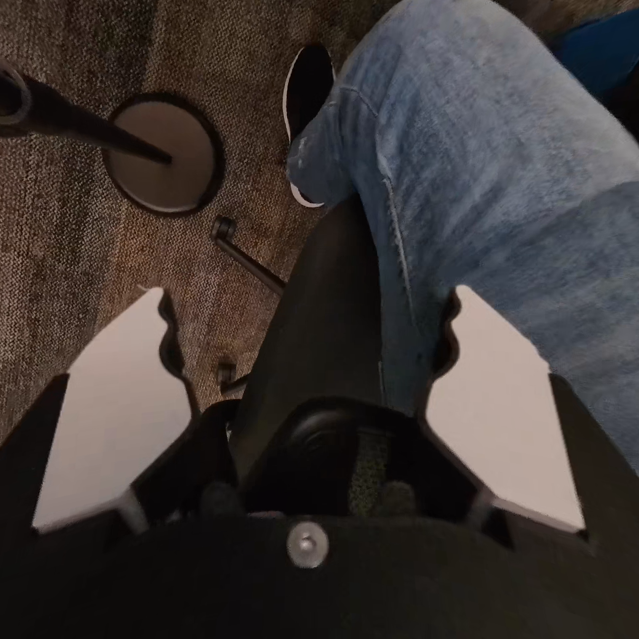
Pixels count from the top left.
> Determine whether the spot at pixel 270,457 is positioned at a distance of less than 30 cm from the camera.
yep
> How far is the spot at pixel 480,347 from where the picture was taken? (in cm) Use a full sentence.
Measured from the camera, the spot at pixel 480,347 is 9.3 cm away.
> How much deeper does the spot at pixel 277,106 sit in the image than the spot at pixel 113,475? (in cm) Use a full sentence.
How much farther the spot at pixel 277,106 is than the spot at pixel 113,475 from the camera: 67.8 cm.
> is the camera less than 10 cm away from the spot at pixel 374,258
nope
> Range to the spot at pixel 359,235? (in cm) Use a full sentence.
From the viewpoint of this photo, the spot at pixel 359,235 is 30.8 cm away.
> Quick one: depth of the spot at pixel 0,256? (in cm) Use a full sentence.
The spot at pixel 0,256 lies at roughly 71.6 cm from the camera.
